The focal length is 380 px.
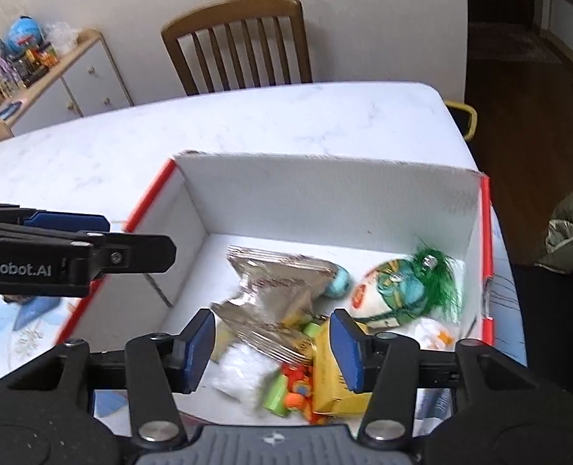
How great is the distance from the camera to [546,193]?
1277 millimetres

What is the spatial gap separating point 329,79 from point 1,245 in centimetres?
132.7

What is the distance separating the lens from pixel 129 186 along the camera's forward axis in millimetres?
517

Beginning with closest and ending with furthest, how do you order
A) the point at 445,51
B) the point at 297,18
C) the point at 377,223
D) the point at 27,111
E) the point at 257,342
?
1. the point at 257,342
2. the point at 377,223
3. the point at 27,111
4. the point at 297,18
5. the point at 445,51

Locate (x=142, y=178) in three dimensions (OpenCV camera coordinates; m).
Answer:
(-0.206, -0.078, 0.523)

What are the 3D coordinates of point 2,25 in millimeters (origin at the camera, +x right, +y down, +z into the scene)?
(-1062, -776, 992)

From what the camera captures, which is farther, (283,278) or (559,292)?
(559,292)

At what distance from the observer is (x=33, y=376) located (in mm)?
67

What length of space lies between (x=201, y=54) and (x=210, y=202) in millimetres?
946

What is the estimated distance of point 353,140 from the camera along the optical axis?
48.4 centimetres

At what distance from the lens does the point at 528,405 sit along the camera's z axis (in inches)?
2.23

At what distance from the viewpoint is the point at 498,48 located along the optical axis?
206.4 centimetres

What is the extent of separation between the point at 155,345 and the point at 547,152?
6.028ft

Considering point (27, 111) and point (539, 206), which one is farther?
point (539, 206)

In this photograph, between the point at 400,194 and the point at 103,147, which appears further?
the point at 103,147

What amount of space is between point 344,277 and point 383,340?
24.4 cm

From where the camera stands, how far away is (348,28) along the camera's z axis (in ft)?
3.71

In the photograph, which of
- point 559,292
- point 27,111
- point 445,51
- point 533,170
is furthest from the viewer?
point 533,170

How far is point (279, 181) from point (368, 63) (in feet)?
3.54

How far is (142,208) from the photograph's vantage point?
31.4cm

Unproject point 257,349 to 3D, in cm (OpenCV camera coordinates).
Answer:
(-2.3, 9.2, 29.4)

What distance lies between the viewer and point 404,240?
34.0 centimetres

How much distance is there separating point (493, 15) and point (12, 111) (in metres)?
2.99
